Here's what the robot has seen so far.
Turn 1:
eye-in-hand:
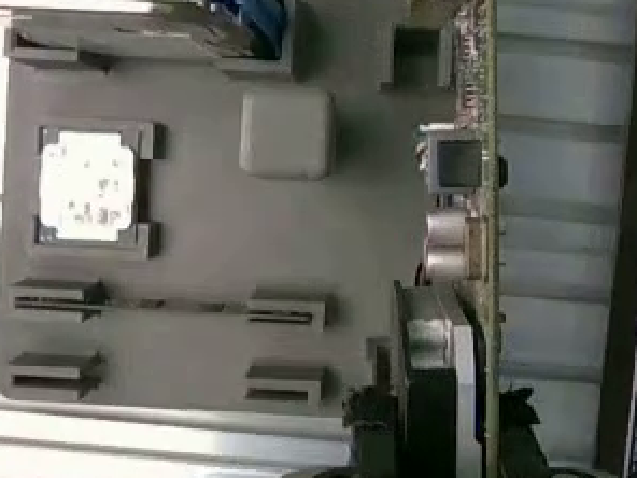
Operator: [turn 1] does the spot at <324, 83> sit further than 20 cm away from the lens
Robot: Yes
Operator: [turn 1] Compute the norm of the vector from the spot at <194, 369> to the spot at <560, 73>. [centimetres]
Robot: 22.8
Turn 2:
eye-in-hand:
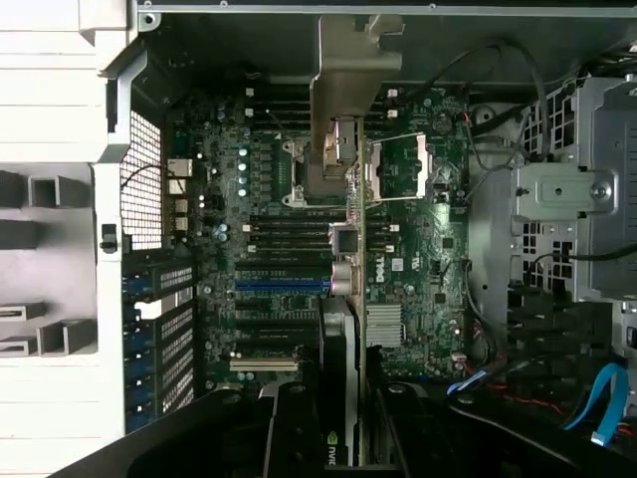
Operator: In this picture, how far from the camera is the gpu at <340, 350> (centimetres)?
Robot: 12.9
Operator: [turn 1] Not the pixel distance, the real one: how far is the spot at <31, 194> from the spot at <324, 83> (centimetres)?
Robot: 14.9
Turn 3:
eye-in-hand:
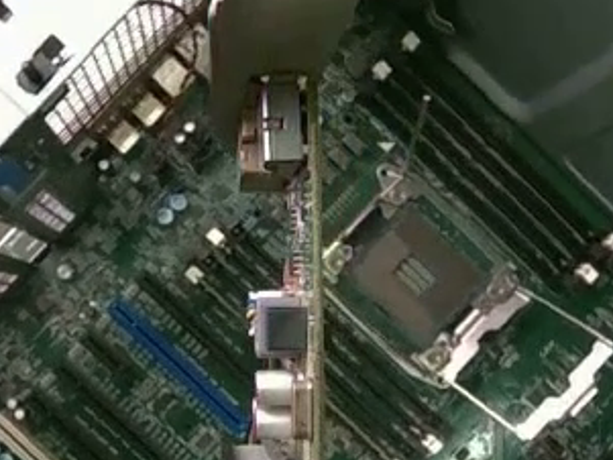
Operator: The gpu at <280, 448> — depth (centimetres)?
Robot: 14.1
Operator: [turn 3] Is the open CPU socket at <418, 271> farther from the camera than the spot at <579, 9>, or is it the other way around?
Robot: open CPU socket at <418, 271>
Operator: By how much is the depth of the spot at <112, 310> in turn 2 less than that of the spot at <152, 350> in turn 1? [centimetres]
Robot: 16.7
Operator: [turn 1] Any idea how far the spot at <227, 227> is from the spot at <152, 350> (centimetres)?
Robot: 7.0
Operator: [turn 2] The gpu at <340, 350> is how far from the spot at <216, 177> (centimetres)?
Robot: 31.3
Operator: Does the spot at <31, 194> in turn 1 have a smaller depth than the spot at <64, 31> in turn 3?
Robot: No
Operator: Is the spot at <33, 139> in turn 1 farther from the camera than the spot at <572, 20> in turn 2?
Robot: Yes
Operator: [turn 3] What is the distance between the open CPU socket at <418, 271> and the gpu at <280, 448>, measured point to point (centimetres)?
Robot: 28.1
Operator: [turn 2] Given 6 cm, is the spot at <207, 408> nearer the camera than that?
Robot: No
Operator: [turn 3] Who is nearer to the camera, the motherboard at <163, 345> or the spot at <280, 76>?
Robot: spot at <280, 76>
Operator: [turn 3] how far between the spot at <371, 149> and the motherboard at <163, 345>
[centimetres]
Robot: 14.4
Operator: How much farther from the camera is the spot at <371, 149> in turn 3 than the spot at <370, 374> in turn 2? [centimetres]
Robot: 29.1
